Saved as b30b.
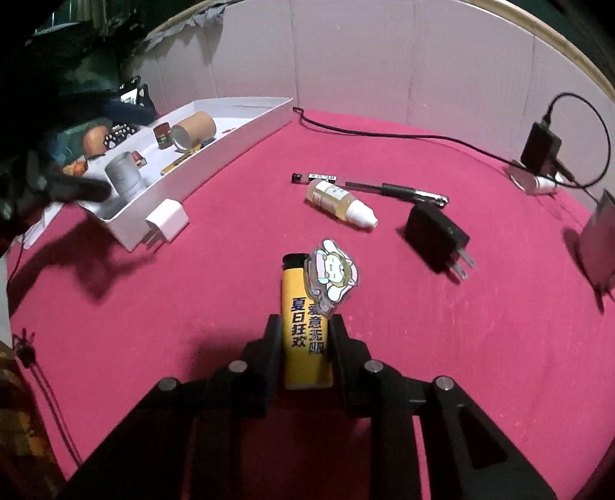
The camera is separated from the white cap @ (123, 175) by 186 mm.
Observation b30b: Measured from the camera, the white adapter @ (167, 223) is 170 mm away.
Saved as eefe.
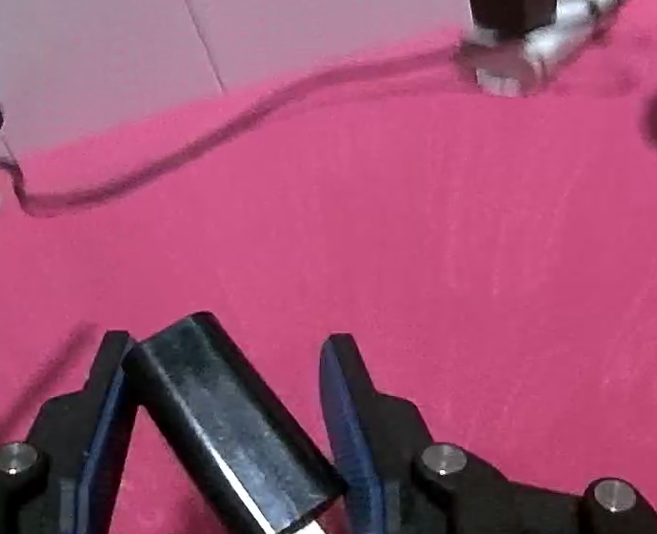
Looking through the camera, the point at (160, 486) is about 202 mm away.
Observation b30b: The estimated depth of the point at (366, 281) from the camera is 145 mm.
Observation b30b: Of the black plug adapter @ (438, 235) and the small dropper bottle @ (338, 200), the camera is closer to the black plug adapter.
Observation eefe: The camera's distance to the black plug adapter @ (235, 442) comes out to 95 mm.
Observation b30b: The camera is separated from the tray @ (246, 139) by 255 mm.
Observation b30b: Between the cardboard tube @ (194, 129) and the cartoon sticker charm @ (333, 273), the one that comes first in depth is the cartoon sticker charm.
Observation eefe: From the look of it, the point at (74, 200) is 365 mm from the camera.
